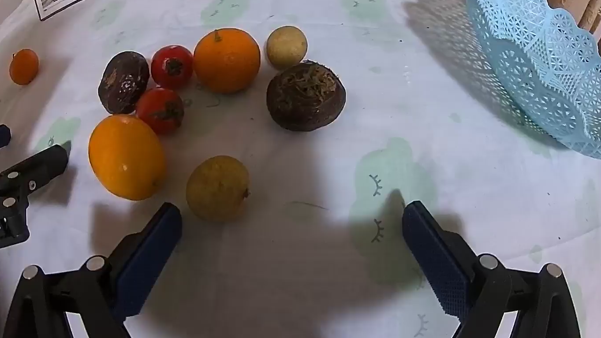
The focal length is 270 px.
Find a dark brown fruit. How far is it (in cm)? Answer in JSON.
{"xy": [306, 95], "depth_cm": 12.7}
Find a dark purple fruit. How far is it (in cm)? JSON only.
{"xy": [123, 82], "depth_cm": 13.3}
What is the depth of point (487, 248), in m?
0.10
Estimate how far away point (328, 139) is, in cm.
13.6
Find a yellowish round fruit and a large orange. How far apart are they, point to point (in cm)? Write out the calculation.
Yellowish round fruit: at (217, 187), depth ≈ 10.0 cm
Large orange: at (128, 156), depth ≈ 9.8 cm
Gap across the image ≈ 4.1 cm
Depth gap = 10.0 - 9.8 = 0.2 cm
Total distance = sqrt(gap across the image^2 + depth gap^2) = sqrt(4.1^2 + 0.2^2) = 4.1 cm
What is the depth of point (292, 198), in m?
0.12
